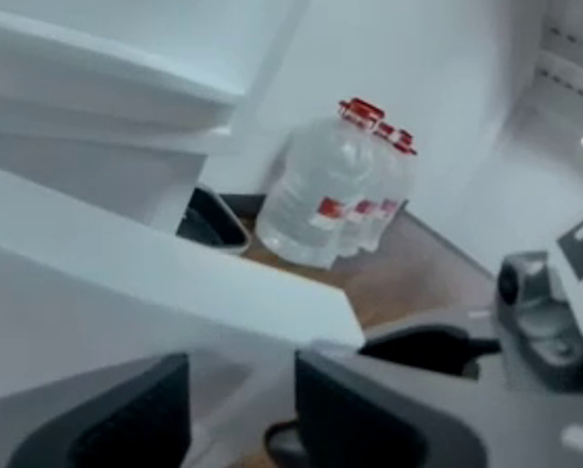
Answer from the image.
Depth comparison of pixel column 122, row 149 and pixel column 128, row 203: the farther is pixel column 128, row 203.
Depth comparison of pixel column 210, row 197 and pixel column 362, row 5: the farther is pixel column 362, row 5.
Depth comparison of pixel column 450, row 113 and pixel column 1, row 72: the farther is pixel column 450, row 113.
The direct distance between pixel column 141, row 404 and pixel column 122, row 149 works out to 17.5 cm.
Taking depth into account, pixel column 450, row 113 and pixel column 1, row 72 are 234.0 cm apart.
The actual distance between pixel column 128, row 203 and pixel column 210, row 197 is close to 40.1 cm.
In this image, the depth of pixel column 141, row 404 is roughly 6.9 cm.
